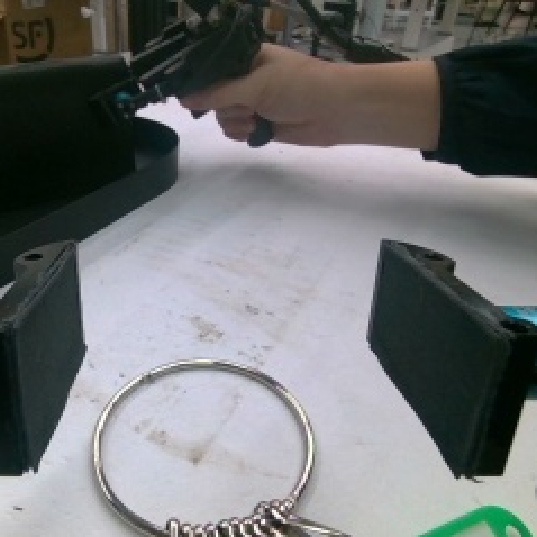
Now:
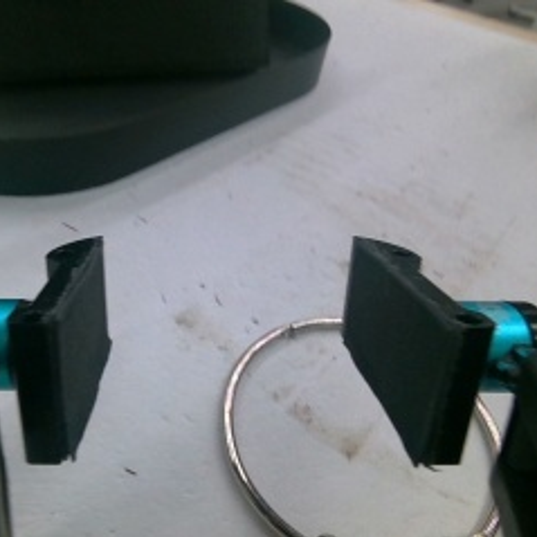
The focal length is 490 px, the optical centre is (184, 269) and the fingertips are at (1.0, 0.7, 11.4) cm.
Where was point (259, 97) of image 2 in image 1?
[127, 198]
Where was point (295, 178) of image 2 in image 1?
[156, 258]
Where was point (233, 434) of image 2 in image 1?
[101, 463]
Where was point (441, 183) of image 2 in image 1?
[274, 242]
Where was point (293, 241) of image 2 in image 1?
[153, 308]
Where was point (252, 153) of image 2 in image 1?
[121, 245]
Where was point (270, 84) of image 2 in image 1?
[136, 185]
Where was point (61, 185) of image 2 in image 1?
out of view
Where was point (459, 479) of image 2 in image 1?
[281, 462]
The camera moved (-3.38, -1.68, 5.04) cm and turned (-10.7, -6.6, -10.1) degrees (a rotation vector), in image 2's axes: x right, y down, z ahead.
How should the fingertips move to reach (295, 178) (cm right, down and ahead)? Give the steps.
Same point in image 1: (156, 258)
Lens distortion: small
Corrected for the turn = (156, 258) rotated by (10.7, 6.6, 10.1) degrees = (223, 165)
Parallax in x = 223 - 295 = -72 px
Pixels from centre = 223 - 184 = 39 px
Depth = (focal length * move right - pixels from centre * move ahead) / parallax = (490 * (-3.38) - 39 * 5.04) / (-72) = (-1656.2 - 196.56) / (-72) = -1852.76 / (-72) = 25.7 cm
Right of the camera = (x - centre x) * depth / focal length = (295 - 184) * 25.7 / 490 = 5.8 cm
Down from the camera = (y - centre y) * depth / focal length = (178 - 269) * 25.7 / 490 = -4.8 cm
Offset = (right, down, depth) - fingertips = (5.8, -4.8, 25.7) - (1.0, 0.7, 11.4) = (4.8, -5.5, 14.3) cm
Is that point where the fingertips would close? no
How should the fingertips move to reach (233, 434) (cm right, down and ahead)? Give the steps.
Same point in image 1: (101, 463)
Lens distortion: small
Corrected for the turn = (101, 463) rotated by (10.7, 6.6, 10.1) degrees = (138, 350)
Parallax in x = 138 - 233 = -95 px
Pixels from centre = 138 - 184 = -46 px
Depth = (focal length * move right - pixels from centre * move ahead) / parallax = (490 * (-3.38) - (-46) * 5.04) / (-95) = (-1656.2 - (-231.84)) / (-95) = -1424.36 / (-95) = 15.0 cm
Right of the camera = (x - centre x) * depth / focal length = (233 - 184) * 15.0 / 490 = 1.5 cm
Down from the camera = (y - centre y) * depth / focal length = (434 - 269) * 15.0 / 490 = 5.1 cm
Offset = (right, down, depth) - fingertips = (1.5, 5.1, 15.0) - (1.0, 0.7, 11.4) = (0.5, 4.4, 3.6) cm
Is that point where the fingertips would close? no
